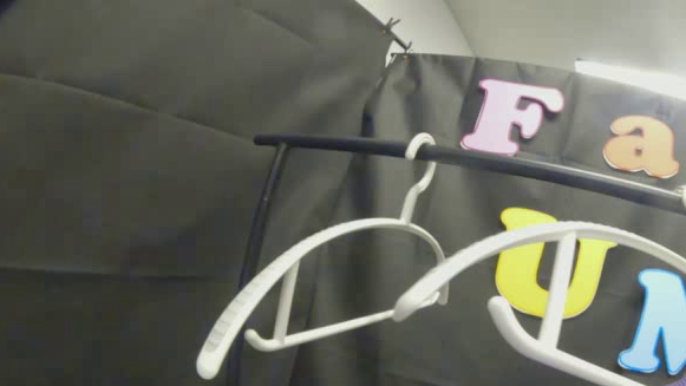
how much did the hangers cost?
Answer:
i can't tell what they cost from a photo.
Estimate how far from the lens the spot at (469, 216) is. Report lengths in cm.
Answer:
about 99.1 cm
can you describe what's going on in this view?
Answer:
white hangers with nothing on them are in front of a dark, creased backdrop, with a black rail running across. colorful cutout letters are stuck on the backdrop, and there's a pale ceiling with a bright light at the top right.
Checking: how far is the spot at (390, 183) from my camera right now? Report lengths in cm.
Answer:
about 109.1 cm
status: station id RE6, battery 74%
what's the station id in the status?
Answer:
it's RE6
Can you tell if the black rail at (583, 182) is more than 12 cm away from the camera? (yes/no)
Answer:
yes
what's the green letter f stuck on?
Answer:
the letter f is actually pink, and it's on the dark backdrop.
